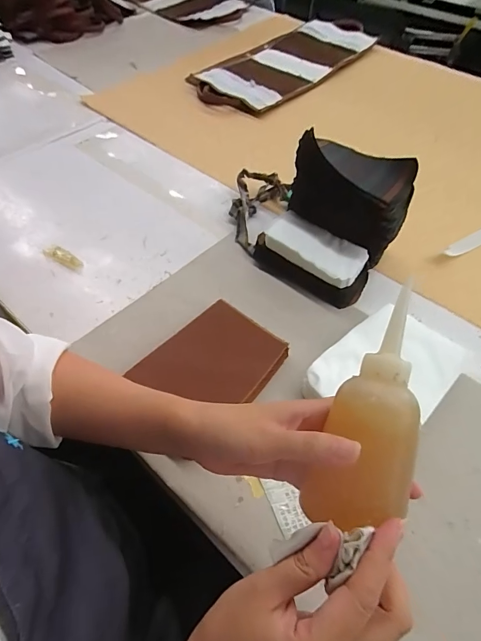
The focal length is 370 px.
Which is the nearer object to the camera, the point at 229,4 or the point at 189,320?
the point at 189,320

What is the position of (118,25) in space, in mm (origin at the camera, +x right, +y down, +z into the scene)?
(-377, -894, 1183)

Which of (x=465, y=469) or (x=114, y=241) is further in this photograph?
(x=114, y=241)

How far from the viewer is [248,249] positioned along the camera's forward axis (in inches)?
25.22

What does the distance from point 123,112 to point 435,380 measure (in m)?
0.951

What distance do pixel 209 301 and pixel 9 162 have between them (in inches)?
22.44

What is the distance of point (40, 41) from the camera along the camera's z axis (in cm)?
108.2

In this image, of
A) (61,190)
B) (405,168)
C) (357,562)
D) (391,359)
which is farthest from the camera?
(61,190)

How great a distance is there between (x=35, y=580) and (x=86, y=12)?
1.426 meters

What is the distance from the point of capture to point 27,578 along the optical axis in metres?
0.216

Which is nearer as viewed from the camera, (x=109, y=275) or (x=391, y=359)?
(x=391, y=359)

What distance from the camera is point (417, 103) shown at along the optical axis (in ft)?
3.135

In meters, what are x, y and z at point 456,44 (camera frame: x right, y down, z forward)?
(0.976, -1.246, 1.864)

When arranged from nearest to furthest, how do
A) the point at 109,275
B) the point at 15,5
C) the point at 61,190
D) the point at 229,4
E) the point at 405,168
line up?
the point at 405,168
the point at 109,275
the point at 61,190
the point at 15,5
the point at 229,4

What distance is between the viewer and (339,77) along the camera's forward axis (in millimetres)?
1030

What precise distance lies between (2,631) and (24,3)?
1460 millimetres

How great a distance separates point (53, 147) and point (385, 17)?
1.888 metres

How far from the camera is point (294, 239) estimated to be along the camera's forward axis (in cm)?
57.8

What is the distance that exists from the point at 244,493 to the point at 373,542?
0.699 feet

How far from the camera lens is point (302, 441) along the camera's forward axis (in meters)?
0.237

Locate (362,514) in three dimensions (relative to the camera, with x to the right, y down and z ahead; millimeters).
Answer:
(74, 119, 225)

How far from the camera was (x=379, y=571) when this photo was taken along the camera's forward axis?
201 millimetres

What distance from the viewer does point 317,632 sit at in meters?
0.189
